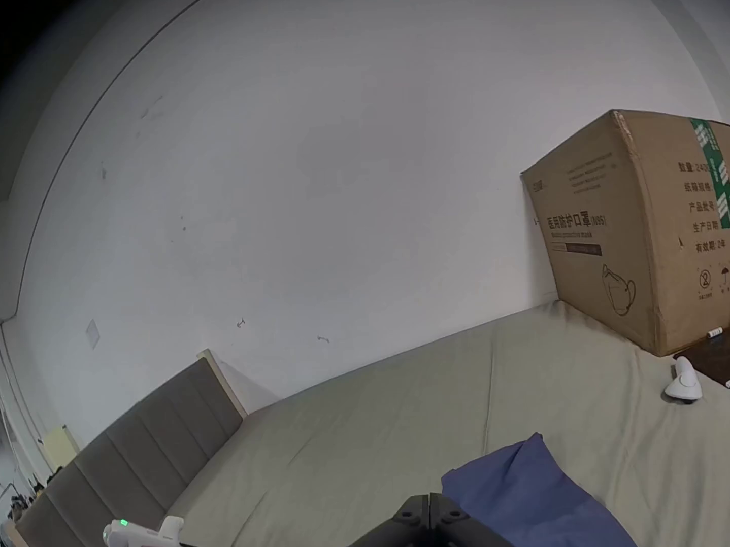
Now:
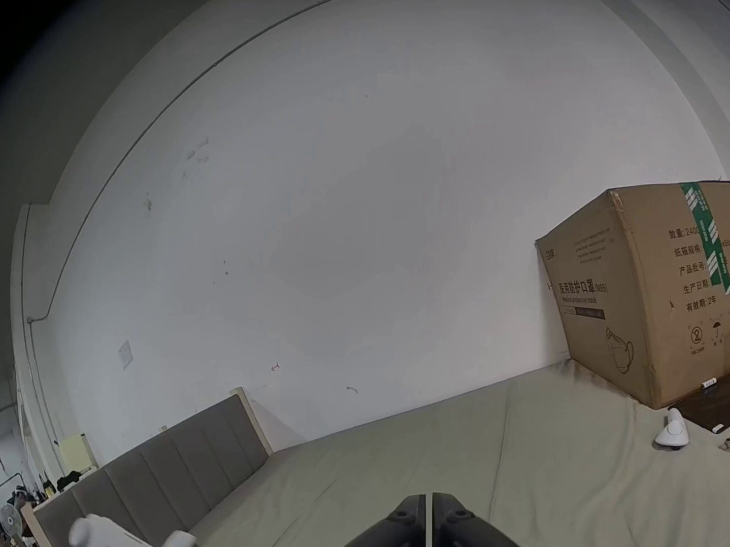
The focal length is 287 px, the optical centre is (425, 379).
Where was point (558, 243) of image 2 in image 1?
[547, 173]
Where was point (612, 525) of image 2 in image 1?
[626, 492]
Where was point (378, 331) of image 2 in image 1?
[348, 273]
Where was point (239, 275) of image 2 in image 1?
[197, 230]
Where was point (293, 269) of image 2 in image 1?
[252, 216]
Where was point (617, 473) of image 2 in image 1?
[625, 428]
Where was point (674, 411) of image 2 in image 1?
[684, 360]
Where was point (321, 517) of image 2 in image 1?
[293, 486]
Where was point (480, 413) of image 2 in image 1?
[463, 358]
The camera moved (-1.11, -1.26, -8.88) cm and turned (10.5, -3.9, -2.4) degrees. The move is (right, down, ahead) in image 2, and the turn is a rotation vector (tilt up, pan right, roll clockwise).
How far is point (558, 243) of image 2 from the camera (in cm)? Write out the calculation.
Same point in image 1: (547, 173)
Lens distortion: too large to triangulate
Estimated depth: about 80.7 cm
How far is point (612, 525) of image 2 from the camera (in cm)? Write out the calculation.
Same point in image 1: (626, 492)
Lens distortion: too large to triangulate
Estimated depth: about 32.1 cm
